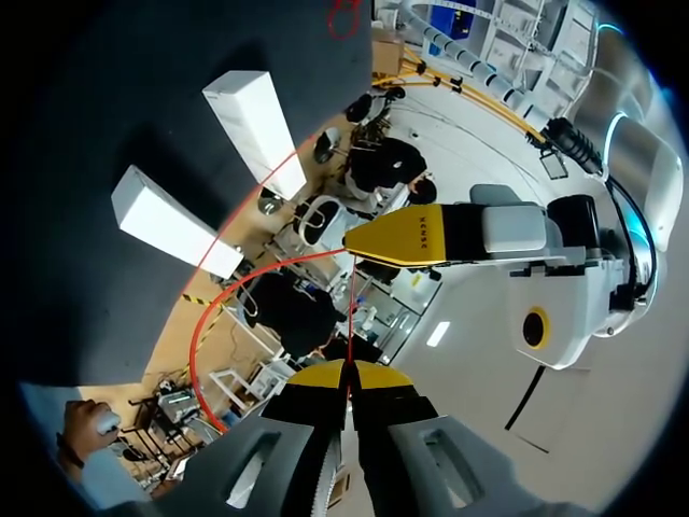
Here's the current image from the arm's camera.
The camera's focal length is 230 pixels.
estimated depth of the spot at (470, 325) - 3.24 m.
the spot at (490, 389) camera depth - 1.71 m.
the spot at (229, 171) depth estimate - 0.40 m.
